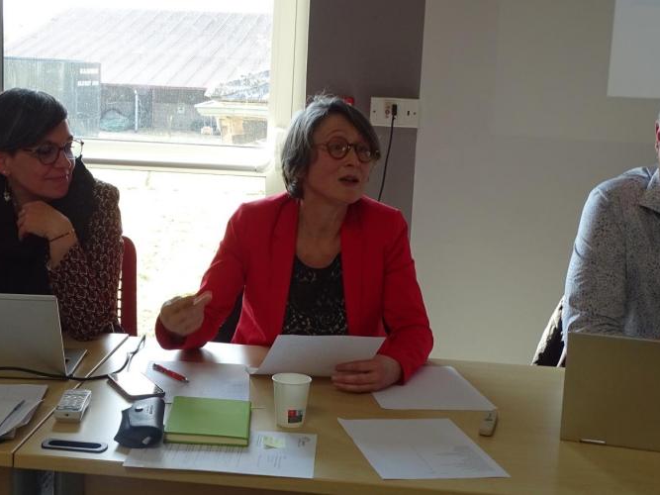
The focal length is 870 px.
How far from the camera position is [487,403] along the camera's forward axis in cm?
167

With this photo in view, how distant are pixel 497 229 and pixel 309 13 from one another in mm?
1043

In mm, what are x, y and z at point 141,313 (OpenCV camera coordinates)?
(-833, 290, 3780)

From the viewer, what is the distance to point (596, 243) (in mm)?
2122

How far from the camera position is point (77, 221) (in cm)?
210

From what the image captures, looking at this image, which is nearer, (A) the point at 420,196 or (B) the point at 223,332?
(B) the point at 223,332

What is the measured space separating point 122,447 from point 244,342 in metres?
0.77

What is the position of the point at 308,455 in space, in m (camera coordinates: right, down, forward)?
(-0.03, 0.33, 1.37)

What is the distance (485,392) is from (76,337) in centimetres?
92

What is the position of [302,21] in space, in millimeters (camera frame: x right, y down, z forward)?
(-105, -844, 3250)

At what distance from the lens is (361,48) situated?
10.3 ft

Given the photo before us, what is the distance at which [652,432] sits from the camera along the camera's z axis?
1472 millimetres

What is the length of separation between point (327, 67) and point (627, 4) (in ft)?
3.46

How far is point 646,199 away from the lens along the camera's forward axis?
2139mm

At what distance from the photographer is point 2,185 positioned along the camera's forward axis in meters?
2.11

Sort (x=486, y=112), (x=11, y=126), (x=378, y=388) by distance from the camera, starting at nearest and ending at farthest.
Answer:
(x=378, y=388) → (x=11, y=126) → (x=486, y=112)

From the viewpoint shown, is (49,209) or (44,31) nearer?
(49,209)

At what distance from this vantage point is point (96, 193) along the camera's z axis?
84.6 inches

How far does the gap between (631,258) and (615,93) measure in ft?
3.94

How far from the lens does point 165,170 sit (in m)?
3.52

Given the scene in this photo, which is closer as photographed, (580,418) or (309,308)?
(580,418)

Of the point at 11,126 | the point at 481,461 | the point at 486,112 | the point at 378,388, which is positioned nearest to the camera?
the point at 481,461

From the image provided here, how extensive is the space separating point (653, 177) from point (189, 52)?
6.46ft
